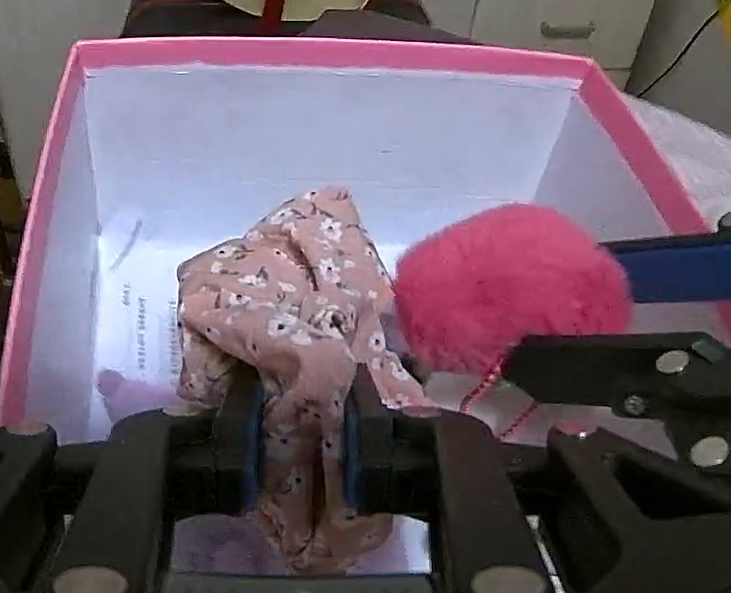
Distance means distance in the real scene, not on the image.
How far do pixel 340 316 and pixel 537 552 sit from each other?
0.085 metres

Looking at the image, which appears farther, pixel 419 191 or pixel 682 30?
pixel 682 30

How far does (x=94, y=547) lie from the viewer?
6.7cm

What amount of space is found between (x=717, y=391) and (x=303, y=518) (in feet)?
0.265

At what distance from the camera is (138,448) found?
0.092 meters

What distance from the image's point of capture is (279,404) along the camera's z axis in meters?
0.129

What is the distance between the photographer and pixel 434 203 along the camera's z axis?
31.2 centimetres

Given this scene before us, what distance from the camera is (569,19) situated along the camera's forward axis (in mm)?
1041

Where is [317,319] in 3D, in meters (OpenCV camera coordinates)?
(-0.010, 0.005, 0.144)

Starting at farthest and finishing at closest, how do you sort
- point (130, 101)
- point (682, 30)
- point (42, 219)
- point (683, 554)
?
point (682, 30) > point (130, 101) > point (42, 219) > point (683, 554)

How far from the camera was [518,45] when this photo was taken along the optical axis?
1058 mm

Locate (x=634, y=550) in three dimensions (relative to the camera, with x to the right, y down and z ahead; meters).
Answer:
(0.028, 0.027, 0.067)

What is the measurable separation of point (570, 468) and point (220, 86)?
0.664 ft

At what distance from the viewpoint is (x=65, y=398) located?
0.197m

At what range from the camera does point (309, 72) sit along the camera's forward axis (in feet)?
0.814

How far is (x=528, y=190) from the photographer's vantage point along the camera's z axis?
31.6 centimetres

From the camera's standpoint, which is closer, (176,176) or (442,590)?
(442,590)

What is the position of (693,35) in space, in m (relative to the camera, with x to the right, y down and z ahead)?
(0.544, -0.405, 1.020)

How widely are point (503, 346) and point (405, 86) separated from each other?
12.6 centimetres

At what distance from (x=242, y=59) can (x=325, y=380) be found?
0.502 ft

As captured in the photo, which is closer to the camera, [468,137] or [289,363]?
[289,363]

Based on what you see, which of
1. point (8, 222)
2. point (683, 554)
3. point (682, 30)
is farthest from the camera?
point (682, 30)

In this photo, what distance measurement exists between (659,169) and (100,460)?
21.0 cm
